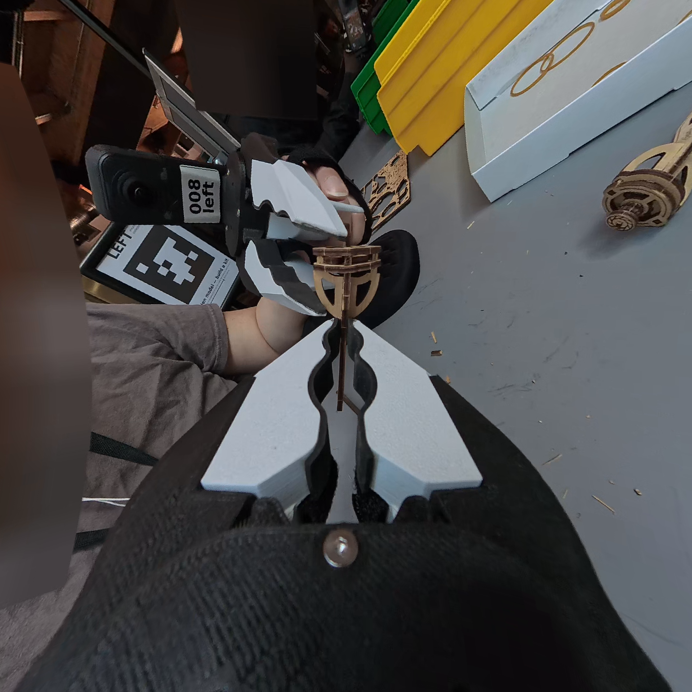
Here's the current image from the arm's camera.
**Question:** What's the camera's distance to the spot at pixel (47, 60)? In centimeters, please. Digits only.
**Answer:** 359.6

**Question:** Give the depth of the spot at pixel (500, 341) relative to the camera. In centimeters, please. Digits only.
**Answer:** 18.5

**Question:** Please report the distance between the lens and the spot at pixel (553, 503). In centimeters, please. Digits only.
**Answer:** 6.0

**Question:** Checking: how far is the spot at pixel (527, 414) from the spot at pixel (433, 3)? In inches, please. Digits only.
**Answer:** 22.7

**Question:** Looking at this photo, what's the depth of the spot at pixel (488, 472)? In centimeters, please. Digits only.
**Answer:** 6.6

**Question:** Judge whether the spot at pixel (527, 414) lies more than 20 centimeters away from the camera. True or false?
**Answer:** False

